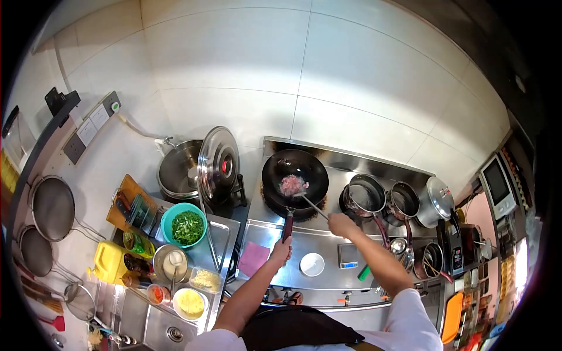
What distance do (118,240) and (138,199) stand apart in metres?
0.527

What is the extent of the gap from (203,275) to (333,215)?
604mm

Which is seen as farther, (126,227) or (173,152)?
(173,152)

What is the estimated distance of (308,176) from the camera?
0.905 metres

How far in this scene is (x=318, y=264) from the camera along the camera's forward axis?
0.758 metres

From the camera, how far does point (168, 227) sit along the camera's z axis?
0.724 metres

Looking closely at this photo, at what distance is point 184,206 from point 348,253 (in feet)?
2.759

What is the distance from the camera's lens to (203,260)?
0.722 meters

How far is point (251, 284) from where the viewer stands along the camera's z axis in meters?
0.457

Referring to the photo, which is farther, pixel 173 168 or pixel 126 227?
pixel 173 168

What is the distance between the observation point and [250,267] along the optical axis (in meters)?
0.752

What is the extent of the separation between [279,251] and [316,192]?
36.7 centimetres

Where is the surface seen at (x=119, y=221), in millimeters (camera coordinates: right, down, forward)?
(-643, 185, 525)

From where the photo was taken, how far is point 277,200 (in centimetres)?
88.2

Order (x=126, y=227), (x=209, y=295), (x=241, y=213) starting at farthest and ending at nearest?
(x=241, y=213), (x=209, y=295), (x=126, y=227)

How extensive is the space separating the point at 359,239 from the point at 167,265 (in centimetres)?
80.1

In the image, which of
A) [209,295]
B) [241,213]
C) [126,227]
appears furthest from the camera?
[241,213]

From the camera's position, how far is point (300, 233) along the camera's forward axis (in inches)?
34.02

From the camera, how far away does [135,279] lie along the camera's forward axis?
19.35 inches

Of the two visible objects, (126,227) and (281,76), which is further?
(281,76)

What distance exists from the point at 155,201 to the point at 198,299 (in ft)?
1.787

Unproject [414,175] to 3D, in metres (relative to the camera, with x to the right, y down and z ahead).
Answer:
(1.086, -0.013, 1.074)

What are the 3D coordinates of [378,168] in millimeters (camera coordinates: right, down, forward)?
(749, -63, 1128)
